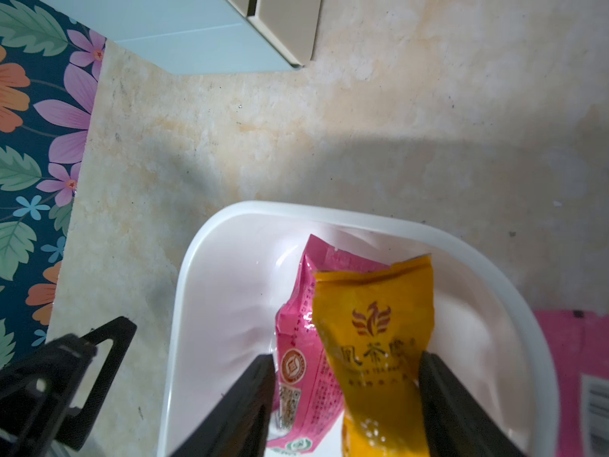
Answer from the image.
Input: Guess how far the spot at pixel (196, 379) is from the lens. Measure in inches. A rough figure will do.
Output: 5 in
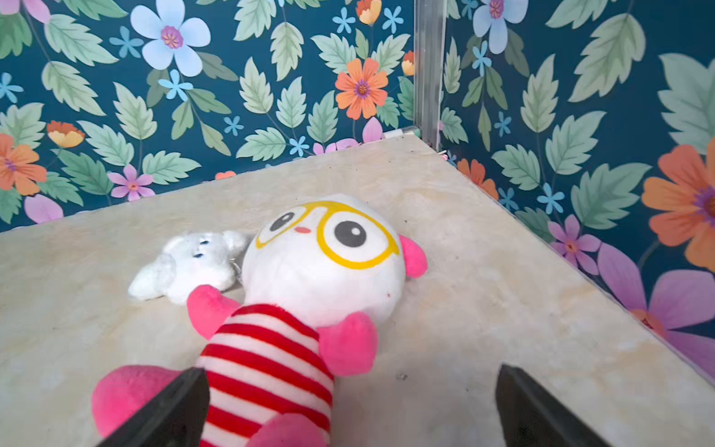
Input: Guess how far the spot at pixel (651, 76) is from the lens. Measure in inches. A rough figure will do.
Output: 9 in
